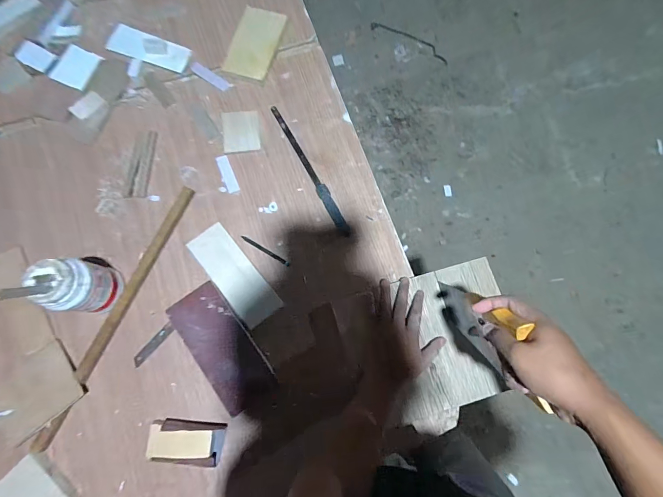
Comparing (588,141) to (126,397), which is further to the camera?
(588,141)

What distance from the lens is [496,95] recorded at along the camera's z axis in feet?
4.99

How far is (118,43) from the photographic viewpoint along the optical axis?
0.70 metres

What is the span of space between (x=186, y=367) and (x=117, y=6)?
0.75 meters

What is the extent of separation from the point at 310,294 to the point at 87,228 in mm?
411

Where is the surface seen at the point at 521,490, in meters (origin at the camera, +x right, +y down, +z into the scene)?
(0.649, 0.830, 1.177)

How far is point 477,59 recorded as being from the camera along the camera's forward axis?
1519mm

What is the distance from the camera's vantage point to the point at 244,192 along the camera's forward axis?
0.65 metres

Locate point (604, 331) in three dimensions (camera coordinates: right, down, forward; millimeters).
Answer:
(1043, 318, 1316)

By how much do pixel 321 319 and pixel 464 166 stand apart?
1130 mm

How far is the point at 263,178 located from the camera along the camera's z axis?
2.155 feet

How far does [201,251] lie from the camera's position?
23.75 inches

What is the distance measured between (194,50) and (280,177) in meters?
0.33

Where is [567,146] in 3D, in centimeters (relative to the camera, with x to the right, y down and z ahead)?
(102.9, -44.4, 150.2)

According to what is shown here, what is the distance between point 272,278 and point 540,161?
1413 mm

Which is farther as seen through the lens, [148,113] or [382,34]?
[382,34]

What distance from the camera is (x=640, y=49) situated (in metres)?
1.68

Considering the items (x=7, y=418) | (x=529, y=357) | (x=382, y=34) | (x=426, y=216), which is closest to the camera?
(x=529, y=357)

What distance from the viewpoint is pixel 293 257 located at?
24.44 inches

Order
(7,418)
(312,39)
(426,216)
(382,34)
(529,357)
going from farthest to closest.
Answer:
(382,34) → (426,216) → (312,39) → (7,418) → (529,357)

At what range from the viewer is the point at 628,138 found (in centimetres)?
150.6

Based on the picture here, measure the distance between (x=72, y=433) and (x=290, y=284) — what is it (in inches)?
16.10

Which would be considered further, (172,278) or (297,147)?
(297,147)
